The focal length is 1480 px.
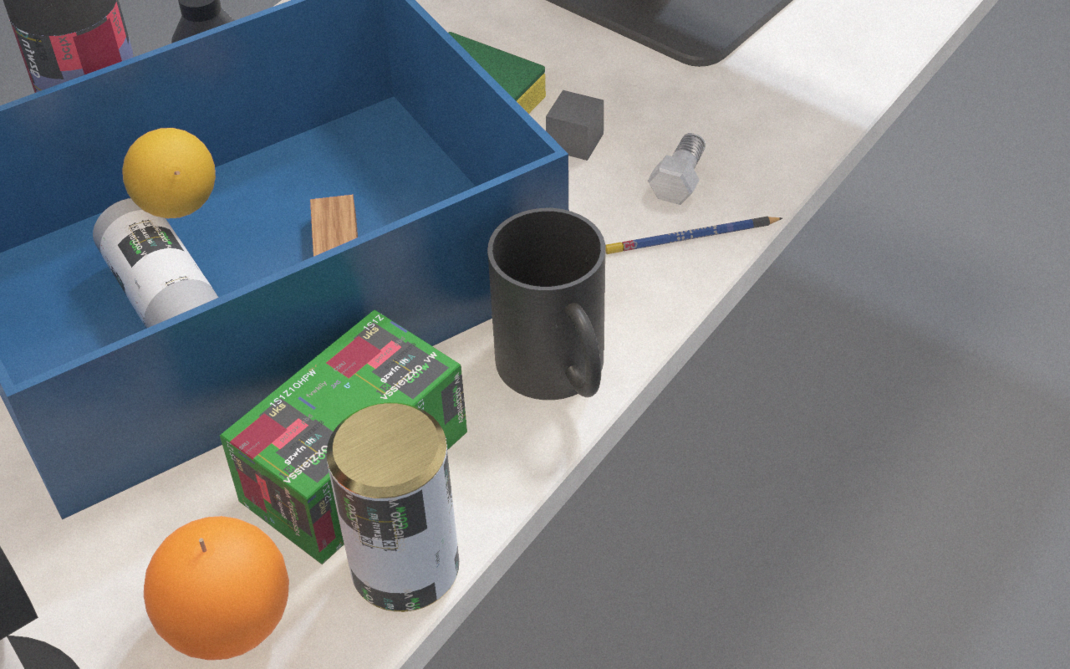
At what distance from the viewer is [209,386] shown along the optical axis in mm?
926

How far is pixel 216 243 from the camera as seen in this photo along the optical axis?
1.091 metres

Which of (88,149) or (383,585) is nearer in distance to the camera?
(383,585)

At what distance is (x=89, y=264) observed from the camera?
1080 millimetres

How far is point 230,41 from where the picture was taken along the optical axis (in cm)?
108.3

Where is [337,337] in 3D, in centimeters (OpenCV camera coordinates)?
(-12.9, 0.2, 96.2)

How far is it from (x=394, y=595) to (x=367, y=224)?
338 millimetres

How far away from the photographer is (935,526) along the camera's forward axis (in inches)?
73.72

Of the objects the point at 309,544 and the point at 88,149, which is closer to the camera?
the point at 309,544

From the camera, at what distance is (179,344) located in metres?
0.889

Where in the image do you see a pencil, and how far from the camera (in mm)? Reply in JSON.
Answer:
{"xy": [690, 234], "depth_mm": 1081}

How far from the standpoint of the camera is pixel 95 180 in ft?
3.594

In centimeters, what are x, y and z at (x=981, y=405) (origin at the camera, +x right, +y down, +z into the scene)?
(60.5, 9.7, 200.3)

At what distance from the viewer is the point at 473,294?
1.010 m

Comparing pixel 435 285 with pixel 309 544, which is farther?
pixel 435 285

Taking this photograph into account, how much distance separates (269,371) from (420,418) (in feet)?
0.549

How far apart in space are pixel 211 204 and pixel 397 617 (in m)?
0.397

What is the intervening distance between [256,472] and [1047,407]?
4.625 ft

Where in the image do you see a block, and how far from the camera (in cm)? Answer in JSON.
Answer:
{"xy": [576, 123], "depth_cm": 112.5}
